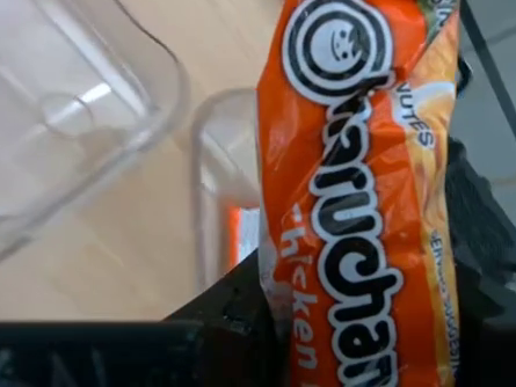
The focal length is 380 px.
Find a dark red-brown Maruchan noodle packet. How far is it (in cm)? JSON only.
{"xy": [357, 84], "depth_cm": 6.2}
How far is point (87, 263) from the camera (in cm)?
28.7
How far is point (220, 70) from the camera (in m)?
0.318
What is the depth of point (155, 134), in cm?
30.1
